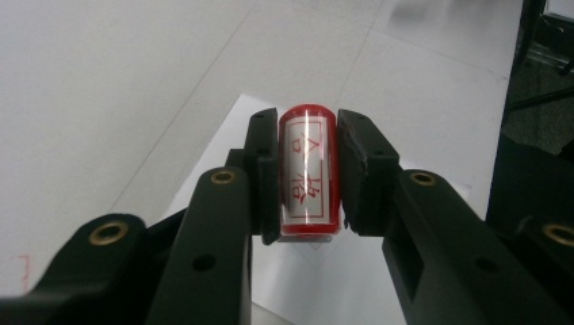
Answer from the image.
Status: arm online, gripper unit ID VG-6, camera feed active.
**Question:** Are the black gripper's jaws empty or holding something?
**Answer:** The jaws are holding something between them.

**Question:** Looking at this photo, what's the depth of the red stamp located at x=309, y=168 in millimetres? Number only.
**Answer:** 102

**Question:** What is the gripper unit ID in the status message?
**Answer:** VG-6

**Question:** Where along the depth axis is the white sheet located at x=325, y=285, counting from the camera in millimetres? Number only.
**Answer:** 154

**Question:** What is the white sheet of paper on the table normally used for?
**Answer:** Writing or printing on

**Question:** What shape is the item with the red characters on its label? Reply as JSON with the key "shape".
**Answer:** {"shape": "cylinder"}

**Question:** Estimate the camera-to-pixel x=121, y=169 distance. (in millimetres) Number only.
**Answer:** 176

